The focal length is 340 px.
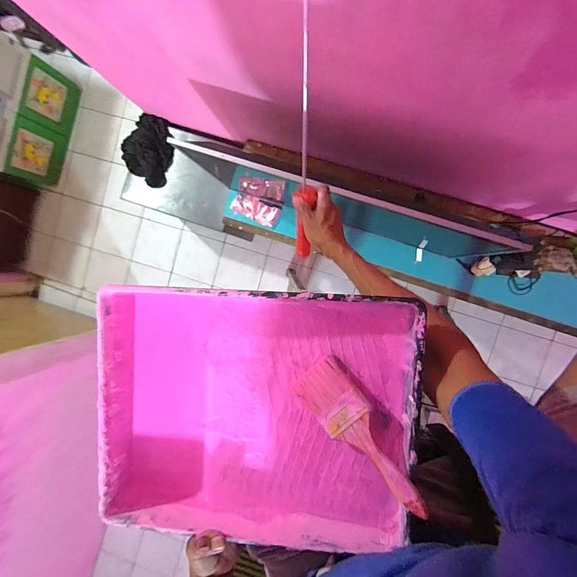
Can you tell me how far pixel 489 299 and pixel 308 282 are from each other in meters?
1.126

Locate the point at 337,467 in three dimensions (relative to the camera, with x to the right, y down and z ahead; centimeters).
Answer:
(5.7, 20.9, 40.0)

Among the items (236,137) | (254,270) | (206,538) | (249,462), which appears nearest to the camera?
(206,538)

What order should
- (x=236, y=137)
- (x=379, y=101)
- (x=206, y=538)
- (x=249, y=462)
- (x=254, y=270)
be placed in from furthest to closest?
1. (x=254, y=270)
2. (x=236, y=137)
3. (x=379, y=101)
4. (x=249, y=462)
5. (x=206, y=538)

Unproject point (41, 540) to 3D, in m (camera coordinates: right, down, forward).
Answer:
(-1.250, 1.274, 1.728)

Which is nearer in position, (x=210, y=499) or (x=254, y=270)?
(x=210, y=499)

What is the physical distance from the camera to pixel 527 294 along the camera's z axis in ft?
4.650

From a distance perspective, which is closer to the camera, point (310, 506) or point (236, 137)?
point (310, 506)

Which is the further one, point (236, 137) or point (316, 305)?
point (236, 137)

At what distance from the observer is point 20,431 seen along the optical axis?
1.350m

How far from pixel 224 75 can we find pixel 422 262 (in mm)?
1065

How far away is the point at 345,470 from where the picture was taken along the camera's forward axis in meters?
0.398

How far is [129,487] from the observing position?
44.4 cm

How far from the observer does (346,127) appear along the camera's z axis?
1176mm

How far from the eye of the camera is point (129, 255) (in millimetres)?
2575

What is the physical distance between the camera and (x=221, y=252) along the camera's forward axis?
8.073 ft

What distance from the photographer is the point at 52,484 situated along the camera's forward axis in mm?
1684

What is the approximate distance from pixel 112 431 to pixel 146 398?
0.054 metres

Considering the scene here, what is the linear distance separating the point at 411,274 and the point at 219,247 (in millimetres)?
1408

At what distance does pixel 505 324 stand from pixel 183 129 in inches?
85.96

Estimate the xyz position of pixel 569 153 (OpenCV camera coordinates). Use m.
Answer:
(0.726, -0.350, 0.885)

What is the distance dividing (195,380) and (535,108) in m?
0.902

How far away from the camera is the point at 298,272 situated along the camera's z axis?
237.6 centimetres
